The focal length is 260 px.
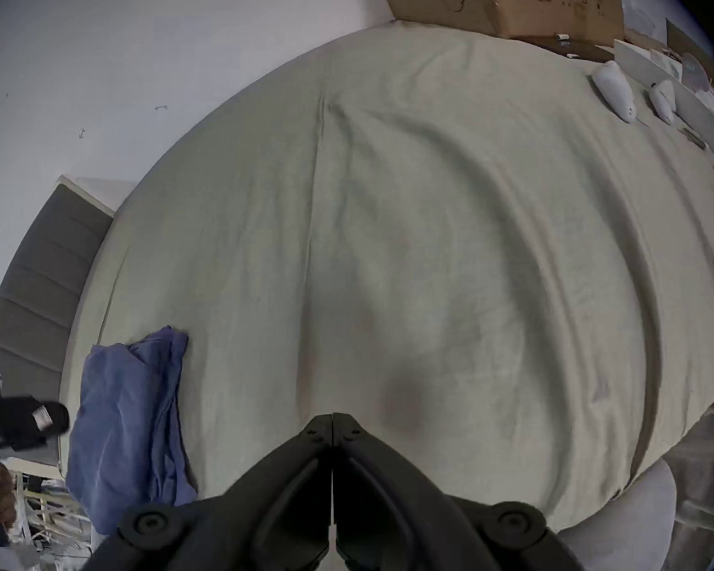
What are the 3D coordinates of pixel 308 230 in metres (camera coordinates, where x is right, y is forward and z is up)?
(-0.038, 0.204, 0.044)

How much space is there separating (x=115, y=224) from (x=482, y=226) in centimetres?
116.0

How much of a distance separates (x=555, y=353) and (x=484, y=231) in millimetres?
82

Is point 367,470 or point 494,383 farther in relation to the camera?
point 494,383

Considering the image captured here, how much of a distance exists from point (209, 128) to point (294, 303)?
71.1 centimetres

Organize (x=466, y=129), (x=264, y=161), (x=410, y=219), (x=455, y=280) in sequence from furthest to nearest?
(x=264, y=161)
(x=466, y=129)
(x=410, y=219)
(x=455, y=280)

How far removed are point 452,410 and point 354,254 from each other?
0.374 ft

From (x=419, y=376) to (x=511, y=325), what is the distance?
5.6 centimetres

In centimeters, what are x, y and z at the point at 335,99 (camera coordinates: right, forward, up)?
(-2.3, 31.8, 26.9)

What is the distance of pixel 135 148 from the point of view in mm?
729

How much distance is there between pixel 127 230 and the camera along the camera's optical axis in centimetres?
51.4

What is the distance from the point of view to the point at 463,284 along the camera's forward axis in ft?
0.465

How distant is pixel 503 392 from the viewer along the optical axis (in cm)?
11.0

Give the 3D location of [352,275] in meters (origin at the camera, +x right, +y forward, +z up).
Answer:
(-0.003, 0.170, 0.006)

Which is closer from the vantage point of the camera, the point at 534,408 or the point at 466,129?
the point at 534,408

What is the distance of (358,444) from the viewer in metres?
0.072

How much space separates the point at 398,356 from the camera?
0.451 ft

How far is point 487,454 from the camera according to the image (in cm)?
9.8

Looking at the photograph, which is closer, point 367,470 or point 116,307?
point 367,470

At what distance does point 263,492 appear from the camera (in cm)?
4.7

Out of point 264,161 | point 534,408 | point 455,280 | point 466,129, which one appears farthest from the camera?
point 264,161

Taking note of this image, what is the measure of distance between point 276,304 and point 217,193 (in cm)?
23.5

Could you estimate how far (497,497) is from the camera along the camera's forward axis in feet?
0.282
